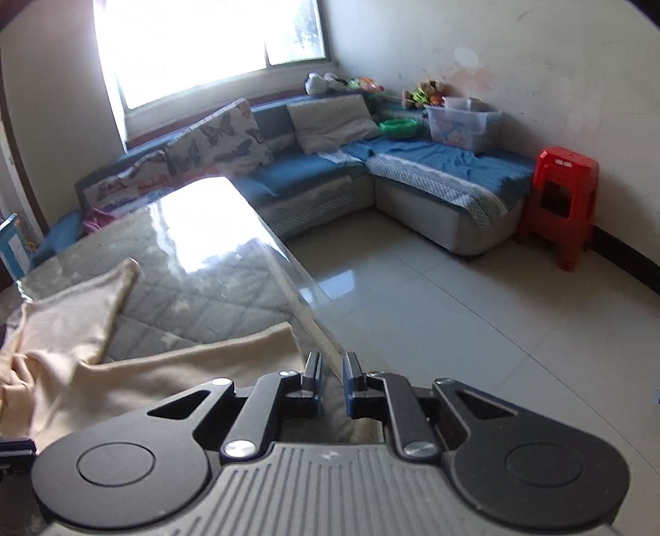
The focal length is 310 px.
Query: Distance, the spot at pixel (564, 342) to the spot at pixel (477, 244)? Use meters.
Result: approx. 0.582 m
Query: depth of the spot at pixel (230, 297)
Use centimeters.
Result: approx. 30.3 cm
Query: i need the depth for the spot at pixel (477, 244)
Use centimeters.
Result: approx. 125.1 cm
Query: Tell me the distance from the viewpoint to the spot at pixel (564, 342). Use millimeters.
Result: approx. 887 mm
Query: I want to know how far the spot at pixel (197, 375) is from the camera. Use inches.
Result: approx. 9.0 in
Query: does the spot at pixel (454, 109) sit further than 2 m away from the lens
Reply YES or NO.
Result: NO
